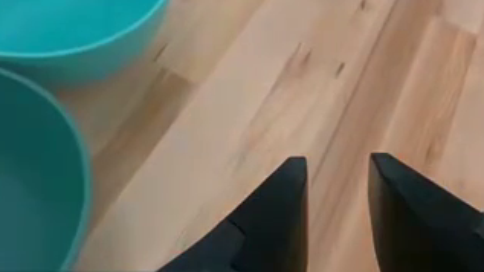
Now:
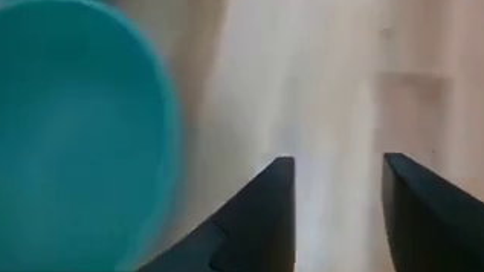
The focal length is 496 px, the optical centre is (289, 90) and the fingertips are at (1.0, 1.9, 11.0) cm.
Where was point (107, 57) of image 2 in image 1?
[31, 146]
